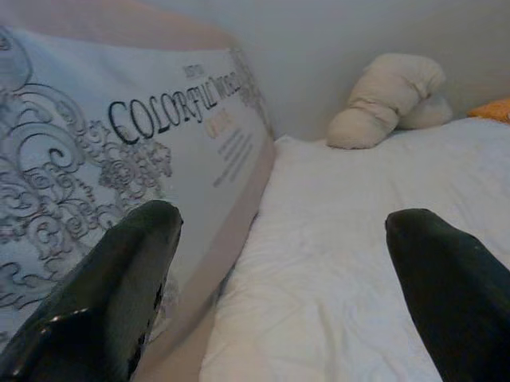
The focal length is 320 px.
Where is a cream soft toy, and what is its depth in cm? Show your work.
Location: (394, 95)
Edge pixels: (339, 113), (444, 78)
Span in the image = sqrt((444 - 339)^2 + (113 - 78)^2) = 111 px
Real span ≈ 35.0 cm
Depth = focal length * real span / span in the image = 320 * 35.0 / 111 = 100.9 cm
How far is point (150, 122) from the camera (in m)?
0.451
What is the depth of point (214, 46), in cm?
87.2
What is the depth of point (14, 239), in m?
0.236
